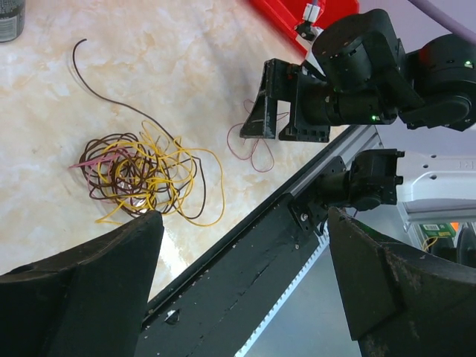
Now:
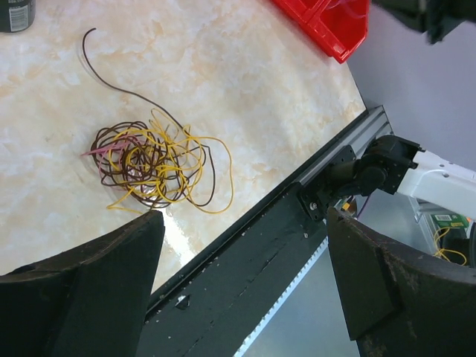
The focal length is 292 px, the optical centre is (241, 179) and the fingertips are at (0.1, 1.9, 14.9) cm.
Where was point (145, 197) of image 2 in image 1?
[135, 210]
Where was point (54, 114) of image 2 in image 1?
[42, 126]
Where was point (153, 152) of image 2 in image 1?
[143, 164]
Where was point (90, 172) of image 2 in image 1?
[78, 185]
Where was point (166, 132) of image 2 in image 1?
[156, 144]
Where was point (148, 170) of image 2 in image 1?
[138, 183]
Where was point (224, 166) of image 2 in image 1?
[215, 178]
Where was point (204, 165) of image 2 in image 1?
[195, 177]
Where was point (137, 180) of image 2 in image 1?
[127, 193]
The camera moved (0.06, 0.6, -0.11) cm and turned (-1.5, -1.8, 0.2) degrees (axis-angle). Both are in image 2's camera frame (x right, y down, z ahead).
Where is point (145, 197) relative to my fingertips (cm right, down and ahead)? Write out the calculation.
In image 1: (135, 210)
Lens distortion: small
With the camera's turn undone = (135, 210) rotated by (1.5, 1.8, -0.2) degrees = (146, 202)
Disparity in y = 202 - 197 = 5 px, too small to triangulate
Depth ≈ 32.5 cm
Right of the camera ≈ -10.8 cm
Down from the camera ≈ 2.1 cm
From the fingertips = (right, down, depth) - fingertips = (-10.8, 2.1, 32.5) - (0.1, 1.9, 14.9) = (-10.9, 0.2, 17.6) cm
Between the fingers? no
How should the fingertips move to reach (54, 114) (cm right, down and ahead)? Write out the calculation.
In image 1: (42, 126)
Lens distortion: small
With the camera's turn undone = (42, 126) rotated by (1.5, 1.8, -0.2) degrees = (54, 120)
Disparity in y = 120 - 114 = 6 px, too small to triangulate
Depth ≈ 29.3 cm
Right of the camera ≈ -19.1 cm
Down from the camera ≈ -6.5 cm
From the fingertips = (right, down, depth) - fingertips = (-19.1, -6.5, 29.3) - (0.1, 1.9, 14.9) = (-19.2, -8.4, 14.4) cm
Between the fingers? no
